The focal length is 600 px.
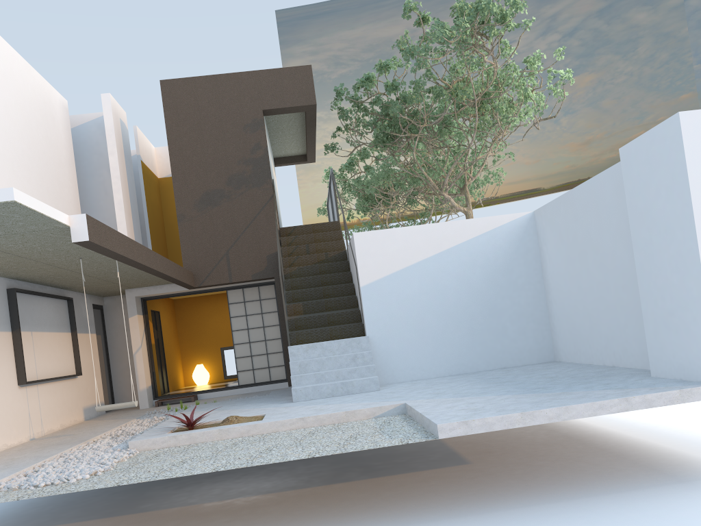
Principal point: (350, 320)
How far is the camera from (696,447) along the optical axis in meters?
5.93

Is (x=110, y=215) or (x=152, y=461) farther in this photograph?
(x=110, y=215)

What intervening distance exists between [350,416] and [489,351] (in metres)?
3.32

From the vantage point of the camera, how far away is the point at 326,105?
76.3 feet

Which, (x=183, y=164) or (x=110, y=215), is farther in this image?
(x=110, y=215)

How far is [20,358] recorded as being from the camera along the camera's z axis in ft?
26.1

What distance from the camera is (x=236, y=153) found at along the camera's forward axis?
10.9m

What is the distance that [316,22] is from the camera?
23.3 m

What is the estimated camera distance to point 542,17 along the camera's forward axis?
21.1m

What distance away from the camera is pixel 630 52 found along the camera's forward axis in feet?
64.6

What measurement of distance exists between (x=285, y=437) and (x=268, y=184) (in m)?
6.24

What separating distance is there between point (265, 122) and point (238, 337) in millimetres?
4326

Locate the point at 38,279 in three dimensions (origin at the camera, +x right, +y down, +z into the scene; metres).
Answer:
(-4.36, -0.57, 8.45)

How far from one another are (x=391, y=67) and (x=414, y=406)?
674cm

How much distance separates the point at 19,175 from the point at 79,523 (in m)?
5.35

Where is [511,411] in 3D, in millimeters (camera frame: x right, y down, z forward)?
(1296, 741, 4879)

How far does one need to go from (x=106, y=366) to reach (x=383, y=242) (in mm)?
6156

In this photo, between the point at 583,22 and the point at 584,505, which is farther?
the point at 583,22

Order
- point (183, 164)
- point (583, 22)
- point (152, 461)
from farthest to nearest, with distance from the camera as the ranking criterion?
point (583, 22)
point (183, 164)
point (152, 461)

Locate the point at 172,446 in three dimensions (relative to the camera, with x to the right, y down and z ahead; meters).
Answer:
(-1.82, 1.29, 6.20)

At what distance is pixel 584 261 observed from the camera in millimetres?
7590

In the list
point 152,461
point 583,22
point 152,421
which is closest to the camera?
point 152,461

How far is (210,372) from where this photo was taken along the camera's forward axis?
46.4ft
